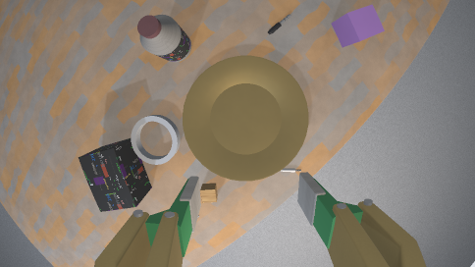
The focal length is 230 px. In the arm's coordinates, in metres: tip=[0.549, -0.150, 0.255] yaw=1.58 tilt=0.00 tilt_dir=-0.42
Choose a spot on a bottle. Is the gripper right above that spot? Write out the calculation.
Bottle: pixel (164, 37)
Going straight down, the gripper lands at: (238, 123)
Gap right in the image ≈ -0.101 m
Gap up in the image ≈ 0.142 m
Image right, in the arm's axes = (cos(yaw), sin(yaw)) = (cos(1.58), sin(1.58)) = (-0.009, 1.000)
Image up, in the arm's axes = (-sin(yaw), cos(yaw)) = (-1.000, -0.009)
Move = gap right × image right + gap up × image up = -0.101 × (-0.009, 1.000) + 0.142 × (-1.000, -0.009) = (-0.141, -0.102) m
Goal = tip + move = (0.549, -0.150) + (-0.141, -0.102) = (0.408, -0.252) m
Length of the move = √((-0.141)² + (-0.102)²) = 0.174 m
Lined up (within 0.02 m)? 0.174 ≥ 0.02, so no
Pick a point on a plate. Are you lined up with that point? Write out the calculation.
Plate: pixel (245, 118)
Going straight down, the gripper lands at: (238, 123)
Gap right in the image ≈ 0.015 m
Gap up in the image ≈ 0.010 m
Image right, in the arm's axes = (cos(yaw), sin(yaw)) = (cos(1.58), sin(1.58)) = (-0.009, 1.000)
Image up, in the arm's axes = (-sin(yaw), cos(yaw)) = (-1.000, -0.009)
Move = gap right × image right + gap up × image up = 0.015 × (-0.009, 1.000) + 0.010 × (-1.000, -0.009) = (-0.010, 0.015) m
Goal = tip + move = (0.549, -0.150) + (-0.010, 0.015) = (0.539, -0.135) m
Length of the move = √((-0.010)² + 0.015²) = 0.018 m
Lined up (within 0.02 m)? 0.018 < 0.02, so yes
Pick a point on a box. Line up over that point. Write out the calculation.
Box: pixel (116, 176)
Going straight down, the gripper lands at: (238, 123)
Gap right in the image ≈ -0.218 m
Gap up in the image ≈ -0.075 m
Image right, in the arm's axes = (cos(yaw), sin(yaw)) = (cos(1.58), sin(1.58)) = (-0.009, 1.000)
Image up, in the arm's axes = (-sin(yaw), cos(yaw)) = (-1.000, -0.009)
Move = gap right × image right + gap up × image up = -0.218 × (-0.009, 1.000) + (-0.075) × (-1.000, -0.009) = (0.077, -0.217) m
Goal = tip + move = (0.549, -0.150) + (0.077, -0.217) = (0.626, -0.367) m
Length of the move = √(0.077² + (-0.217)²) = 0.230 m
Lined up before the move (within 0.02 m)? 0.230 ≥ 0.02, so no
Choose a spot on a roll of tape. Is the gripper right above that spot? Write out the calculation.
Roll of tape: pixel (139, 146)
Going straight down, the gripper lands at: (238, 123)
Gap right in the image ≈ -0.198 m
Gap up in the image ≈ -0.040 m
Image right, in the arm's axes = (cos(yaw), sin(yaw)) = (cos(1.58), sin(1.58)) = (-0.009, 1.000)
Image up, in the arm's axes = (-sin(yaw), cos(yaw)) = (-1.000, -0.009)
Move = gap right × image right + gap up × image up = -0.198 × (-0.009, 1.000) + (-0.040) × (-1.000, -0.009) = (0.042, -0.198) m
Goal = tip + move = (0.549, -0.150) + (0.042, -0.198) = (0.591, -0.348) m
Length of the move = √(0.042² + (-0.198)²) = 0.202 m
Lined up (within 0.02 m)? 0.202 ≥ 0.02, so no
